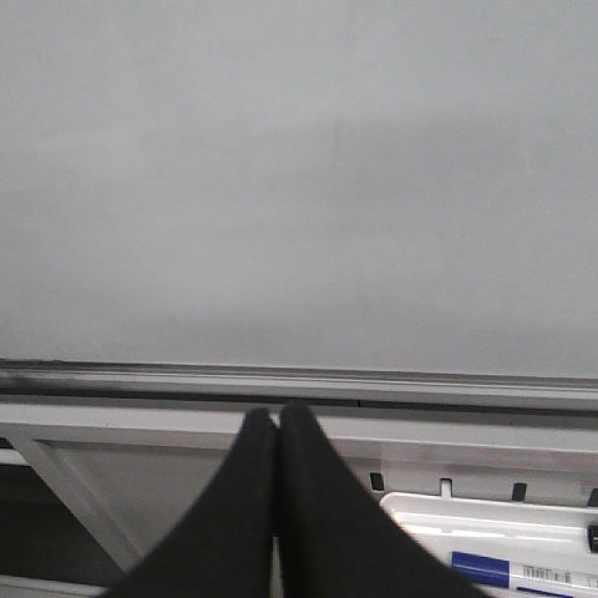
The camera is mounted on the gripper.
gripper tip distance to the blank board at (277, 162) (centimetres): 11.7
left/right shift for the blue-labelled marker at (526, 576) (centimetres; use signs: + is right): +13.4
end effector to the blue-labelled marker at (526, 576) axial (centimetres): 15.5
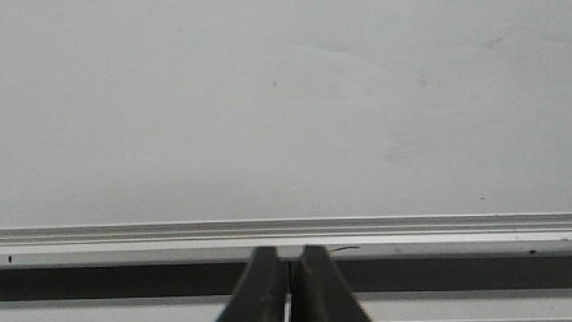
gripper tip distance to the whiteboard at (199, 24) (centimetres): 12.2
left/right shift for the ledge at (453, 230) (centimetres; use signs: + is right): +6.8
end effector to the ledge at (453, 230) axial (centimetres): 12.3
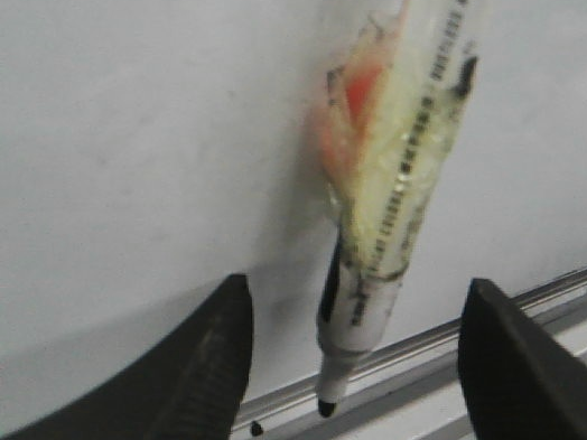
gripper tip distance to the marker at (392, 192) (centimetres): 3.3
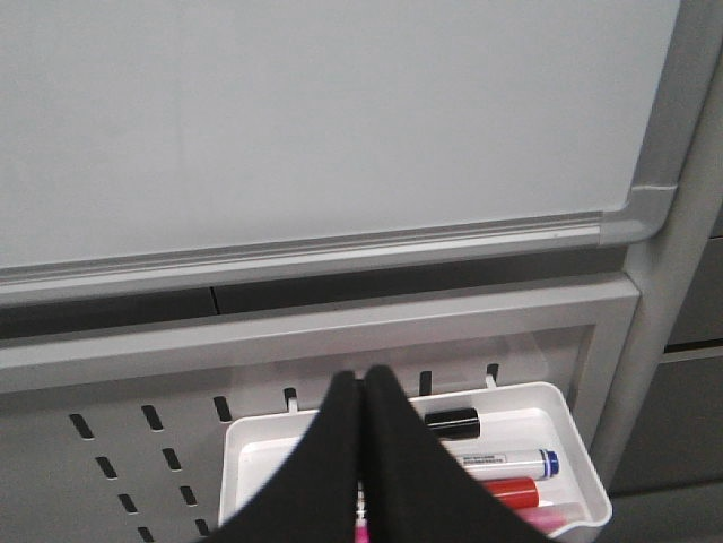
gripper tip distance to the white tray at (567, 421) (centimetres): 23.8
